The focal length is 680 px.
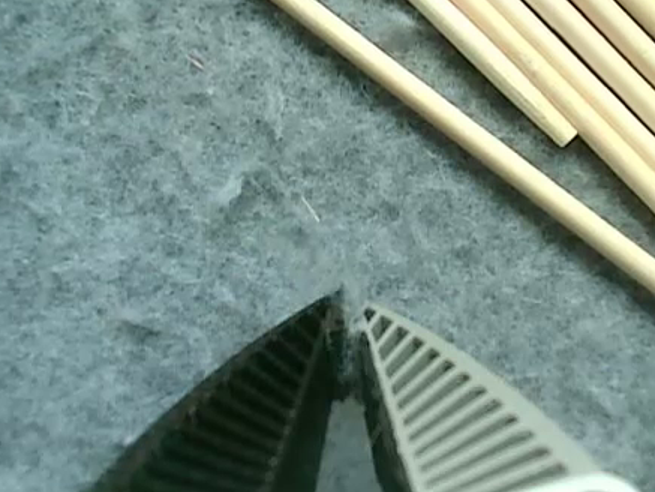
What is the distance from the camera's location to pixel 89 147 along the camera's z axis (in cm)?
14.2

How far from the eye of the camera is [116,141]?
14.2 cm

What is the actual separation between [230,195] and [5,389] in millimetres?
58

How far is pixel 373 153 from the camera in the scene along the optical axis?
0.136m

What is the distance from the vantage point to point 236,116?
5.50 inches

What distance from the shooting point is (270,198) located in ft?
0.452

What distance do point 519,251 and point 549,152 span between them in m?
0.021

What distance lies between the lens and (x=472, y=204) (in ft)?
0.439

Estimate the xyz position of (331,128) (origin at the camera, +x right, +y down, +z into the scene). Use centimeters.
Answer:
(0.1, -2.4, 13.8)

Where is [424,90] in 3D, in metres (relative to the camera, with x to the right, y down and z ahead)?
(0.019, -0.031, 0.132)

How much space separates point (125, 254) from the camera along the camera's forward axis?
0.140m

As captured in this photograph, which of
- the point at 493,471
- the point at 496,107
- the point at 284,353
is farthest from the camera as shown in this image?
the point at 496,107

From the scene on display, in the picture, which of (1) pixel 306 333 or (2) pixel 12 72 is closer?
(1) pixel 306 333

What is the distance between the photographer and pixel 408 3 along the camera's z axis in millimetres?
137

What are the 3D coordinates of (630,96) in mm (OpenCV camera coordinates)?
(60, -30, 129)

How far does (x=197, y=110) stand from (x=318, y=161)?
1.07 inches

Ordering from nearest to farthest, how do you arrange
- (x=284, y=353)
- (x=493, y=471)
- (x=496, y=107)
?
(x=493, y=471) < (x=284, y=353) < (x=496, y=107)

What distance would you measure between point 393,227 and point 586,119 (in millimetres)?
44

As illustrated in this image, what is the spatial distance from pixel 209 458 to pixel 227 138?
6.9 cm

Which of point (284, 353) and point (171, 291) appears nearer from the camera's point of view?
point (284, 353)

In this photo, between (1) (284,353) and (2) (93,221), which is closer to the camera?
(1) (284,353)

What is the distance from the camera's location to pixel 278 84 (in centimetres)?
13.9

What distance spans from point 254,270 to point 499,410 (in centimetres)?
6.1
